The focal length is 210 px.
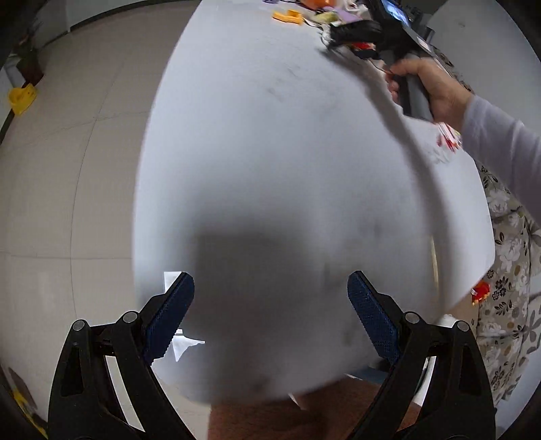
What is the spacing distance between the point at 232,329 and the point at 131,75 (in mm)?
1608

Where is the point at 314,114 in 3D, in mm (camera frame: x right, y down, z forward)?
(47, -119, 211)

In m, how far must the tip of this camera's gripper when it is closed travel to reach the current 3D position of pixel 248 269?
0.028

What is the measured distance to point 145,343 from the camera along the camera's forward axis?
0.208ft

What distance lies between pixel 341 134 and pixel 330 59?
0.592 feet

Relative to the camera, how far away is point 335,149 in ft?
0.674

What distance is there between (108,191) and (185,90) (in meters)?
0.879

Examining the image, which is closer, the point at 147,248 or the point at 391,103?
the point at 147,248

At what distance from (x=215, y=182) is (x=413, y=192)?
9.63 inches

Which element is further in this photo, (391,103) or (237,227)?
(391,103)

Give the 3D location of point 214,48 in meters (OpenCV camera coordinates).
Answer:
(-0.079, -0.232, 0.203)

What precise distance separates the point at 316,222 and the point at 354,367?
0.490ft

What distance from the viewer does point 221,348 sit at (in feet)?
0.431

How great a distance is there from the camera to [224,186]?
0.162 m

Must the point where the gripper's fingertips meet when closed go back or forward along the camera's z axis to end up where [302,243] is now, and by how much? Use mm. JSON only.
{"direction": "forward", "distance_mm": 39}

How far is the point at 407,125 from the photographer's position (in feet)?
0.905

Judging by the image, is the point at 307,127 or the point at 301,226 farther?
the point at 307,127

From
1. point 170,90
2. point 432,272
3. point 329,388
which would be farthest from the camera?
point 432,272

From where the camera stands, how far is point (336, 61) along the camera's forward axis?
0.877 feet

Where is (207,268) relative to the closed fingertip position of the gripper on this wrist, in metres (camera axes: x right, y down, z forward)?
(-0.047, 0.001, 0.013)

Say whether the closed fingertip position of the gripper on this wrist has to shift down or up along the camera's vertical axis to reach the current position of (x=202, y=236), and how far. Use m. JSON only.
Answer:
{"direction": "up", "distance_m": 0.023}

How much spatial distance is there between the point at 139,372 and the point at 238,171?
0.155 m

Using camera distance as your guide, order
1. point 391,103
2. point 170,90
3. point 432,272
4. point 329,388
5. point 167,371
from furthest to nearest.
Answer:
point 391,103 → point 432,272 → point 170,90 → point 329,388 → point 167,371

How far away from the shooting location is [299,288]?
15.9 cm

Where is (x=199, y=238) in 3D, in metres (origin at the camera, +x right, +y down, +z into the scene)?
(-0.054, 0.014, 0.148)

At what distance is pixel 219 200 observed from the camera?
6.25 inches

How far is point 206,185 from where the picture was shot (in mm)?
158
